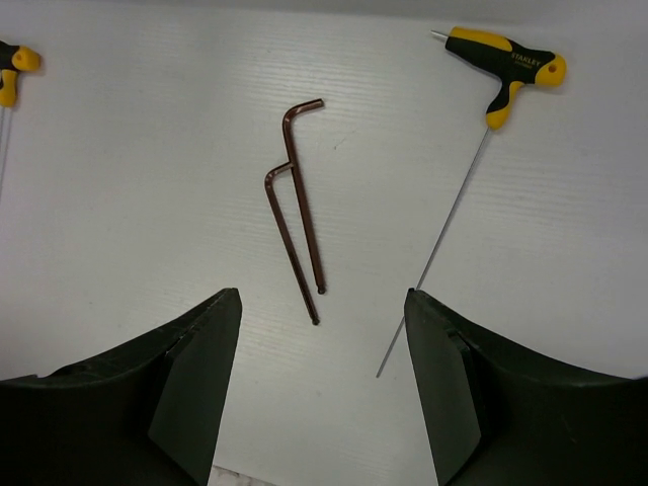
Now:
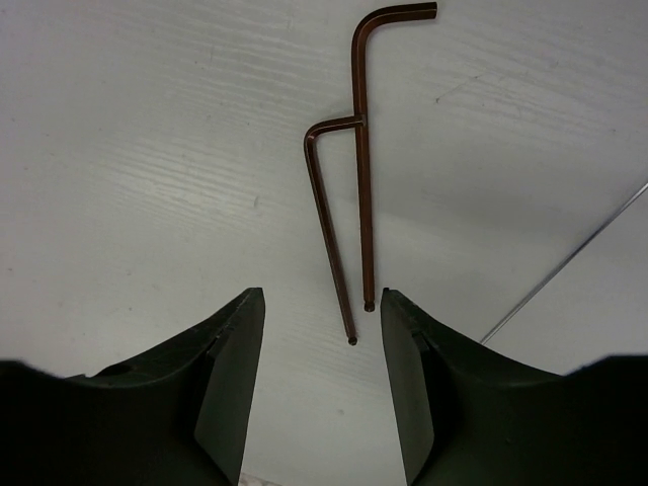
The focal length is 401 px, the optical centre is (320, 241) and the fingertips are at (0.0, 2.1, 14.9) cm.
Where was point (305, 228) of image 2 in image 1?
[271, 240]
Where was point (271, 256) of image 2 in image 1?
[250, 262]
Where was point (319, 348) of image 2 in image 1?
[289, 332]
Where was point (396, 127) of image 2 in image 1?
[315, 166]
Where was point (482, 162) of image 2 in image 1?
[370, 179]
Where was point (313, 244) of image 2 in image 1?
[278, 250]
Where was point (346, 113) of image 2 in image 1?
[284, 161]
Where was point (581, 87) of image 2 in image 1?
[413, 126]
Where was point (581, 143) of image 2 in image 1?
[425, 157]
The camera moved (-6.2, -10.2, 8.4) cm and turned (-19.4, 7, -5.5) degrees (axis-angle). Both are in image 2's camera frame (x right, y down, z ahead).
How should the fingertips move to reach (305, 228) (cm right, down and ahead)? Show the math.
In image 1: (271, 240)
Lens distortion: small
Corrected for the turn = (271, 240) rotated by (19.4, -7, 5.5) degrees = (222, 89)
Parallax in y = 89 - 228 = -139 px
Pixels from centre = 89 - 241 = -152 px
Depth = (focal length · move down - pixels from centre · move ahead) / parallax = (401 · (-10.2) - (-152) · 8.4) / (-139) = (-4090.2 - (-1276.8)) / (-139) = -2813.4 / (-139) = 20.2 cm
Right of the camera = (x - centre x) · depth / focal length = (305 - 320) · 20.2 / 401 = -0.8 cm
Down from the camera = (y - centre y) · depth / focal length = (228 - 241) · 20.2 / 401 = -0.7 cm
From the fingertips = (right, down, depth) - fingertips = (-0.8, -0.7, 20.2) - (0.0, 2.1, 14.9) = (-0.8, -2.8, 5.3) cm
Between the fingers? no
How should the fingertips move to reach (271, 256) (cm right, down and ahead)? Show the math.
In image 1: (250, 262)
Lens distortion: small
Corrected for the turn = (250, 262) rotated by (19.4, -7, 5.5) degrees = (198, 111)
Parallax in y = 111 - 256 = -145 px
Pixels from centre = 111 - 241 = -130 px
Depth = (focal length · move down - pixels from centre · move ahead) / parallax = (401 · (-10.2) - (-130) · 8.4) / (-145) = (-4090.2 - (-1092)) / (-145) = -2998.2 / (-145) = 20.7 cm
Right of the camera = (x - centre x) · depth / focal length = (271 - 320) · 20.7 / 401 = -2.5 cm
Down from the camera = (y - centre y) · depth / focal length = (256 - 241) · 20.7 / 401 = 0.8 cm
From the fingertips = (right, down, depth) - fingertips = (-2.5, 0.8, 20.7) - (0.0, 2.1, 14.9) = (-2.5, -1.3, 5.8) cm
Between the fingers? no
